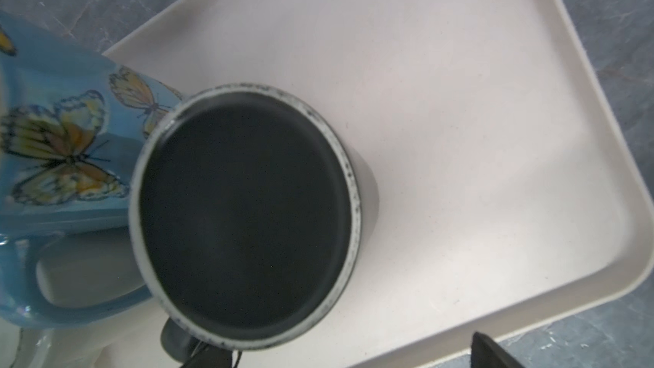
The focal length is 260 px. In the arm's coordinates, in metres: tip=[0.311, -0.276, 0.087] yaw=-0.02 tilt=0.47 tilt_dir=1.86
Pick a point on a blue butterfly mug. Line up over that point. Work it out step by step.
Blue butterfly mug: pixel (77, 111)
Spot straight below the gripper: (368, 278)
Offset right in the picture: about -0.104 m
Offset up in the picture: about 0.082 m
Picture right, in the arm's axes = (cos(yaw), sin(yaw)) = (cos(-0.02), sin(-0.02)) = (1.000, -0.020)
Picture up, in the arm's axes = (-sin(yaw), cos(yaw)) = (0.020, 1.000)
Move = offset right * picture right + offset up * picture up = -0.104 * (1.000, -0.020) + 0.082 * (0.020, 1.000) = (-0.102, 0.084) m
Goal = tip + move = (0.311, -0.276) + (-0.102, 0.084) = (0.209, -0.192) m
Distance to move = sqrt((-0.102)^2 + 0.084^2) = 0.132 m
Lined up to begin with (within 0.02 m)? 0.132 >= 0.02, so no
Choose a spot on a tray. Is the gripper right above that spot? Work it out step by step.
Tray: pixel (437, 62)
Spot straight below the gripper: (368, 278)
Offset right in the picture: about 0.044 m
Offset up in the picture: about 0.130 m
Picture right, in the arm's axes = (cos(yaw), sin(yaw)) = (cos(-0.02), sin(-0.02)) = (1.000, -0.020)
Picture up, in the arm's axes = (-sin(yaw), cos(yaw)) = (0.020, 1.000)
Move = offset right * picture right + offset up * picture up = 0.044 * (1.000, -0.020) + 0.130 * (0.020, 1.000) = (0.047, 0.129) m
Goal = tip + move = (0.311, -0.276) + (0.047, 0.129) = (0.358, -0.147) m
Distance to move = sqrt(0.047^2 + 0.129^2) = 0.137 m
Lined up (within 0.02 m)? 0.137 >= 0.02, so no
